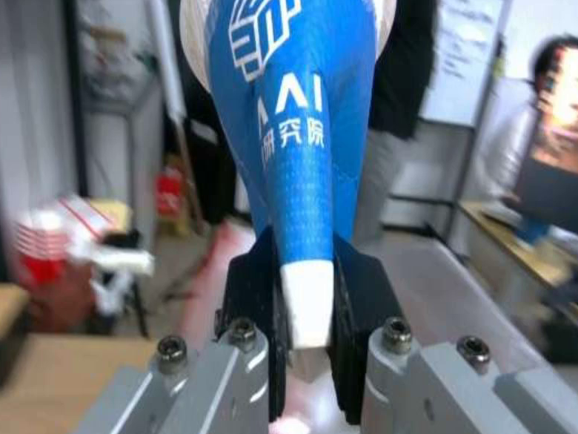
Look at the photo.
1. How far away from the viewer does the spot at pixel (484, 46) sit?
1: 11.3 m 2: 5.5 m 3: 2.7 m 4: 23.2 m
3
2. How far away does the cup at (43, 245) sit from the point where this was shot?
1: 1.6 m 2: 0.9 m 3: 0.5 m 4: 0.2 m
2
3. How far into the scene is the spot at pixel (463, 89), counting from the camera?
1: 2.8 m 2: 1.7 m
1
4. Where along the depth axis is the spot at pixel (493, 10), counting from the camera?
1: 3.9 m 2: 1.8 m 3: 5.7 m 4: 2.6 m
4
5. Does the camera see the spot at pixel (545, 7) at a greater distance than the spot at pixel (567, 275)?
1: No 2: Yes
2
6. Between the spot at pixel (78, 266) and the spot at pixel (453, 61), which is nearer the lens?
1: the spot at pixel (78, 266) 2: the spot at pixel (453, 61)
1
